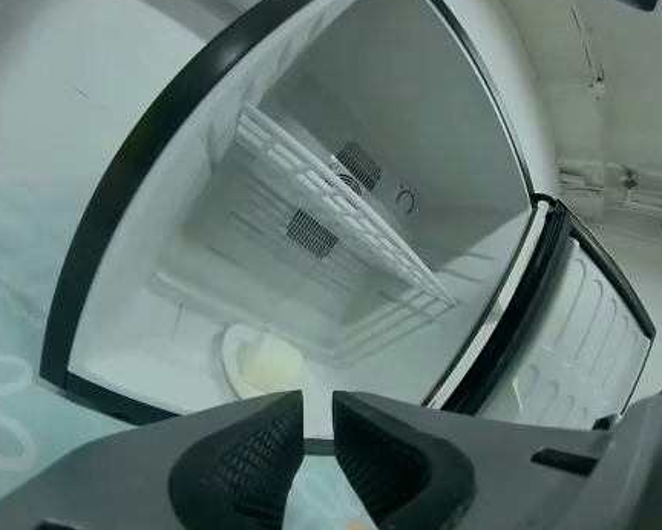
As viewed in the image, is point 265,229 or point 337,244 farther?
point 337,244

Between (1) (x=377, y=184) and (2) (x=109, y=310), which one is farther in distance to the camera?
(1) (x=377, y=184)

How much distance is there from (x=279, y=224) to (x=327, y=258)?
0.333 feet

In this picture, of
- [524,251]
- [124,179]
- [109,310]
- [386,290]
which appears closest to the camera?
[124,179]

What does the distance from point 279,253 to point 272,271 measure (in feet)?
0.10

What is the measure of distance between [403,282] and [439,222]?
5.28 inches

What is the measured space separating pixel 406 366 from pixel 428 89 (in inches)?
14.78

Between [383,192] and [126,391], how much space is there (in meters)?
0.44

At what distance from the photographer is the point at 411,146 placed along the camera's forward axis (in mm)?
343

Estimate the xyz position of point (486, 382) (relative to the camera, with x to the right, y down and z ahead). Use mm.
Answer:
(198, 147, 243)

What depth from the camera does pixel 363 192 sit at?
391 mm

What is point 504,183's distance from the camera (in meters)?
0.29

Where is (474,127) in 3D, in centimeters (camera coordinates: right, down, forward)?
(18.0, -17.3, 24.3)

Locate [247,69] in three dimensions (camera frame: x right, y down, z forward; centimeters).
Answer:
(-4.6, -11.0, 10.3)

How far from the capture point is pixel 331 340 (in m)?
0.44

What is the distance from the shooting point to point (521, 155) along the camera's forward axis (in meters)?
0.25

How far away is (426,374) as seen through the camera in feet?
0.97

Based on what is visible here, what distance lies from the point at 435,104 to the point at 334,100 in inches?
6.23

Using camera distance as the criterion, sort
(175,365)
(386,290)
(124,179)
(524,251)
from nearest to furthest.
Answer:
1. (124,179)
2. (175,365)
3. (524,251)
4. (386,290)

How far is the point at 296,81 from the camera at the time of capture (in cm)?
28.8

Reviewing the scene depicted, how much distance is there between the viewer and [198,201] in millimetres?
274

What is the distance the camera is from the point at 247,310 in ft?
1.14

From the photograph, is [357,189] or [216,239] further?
[357,189]
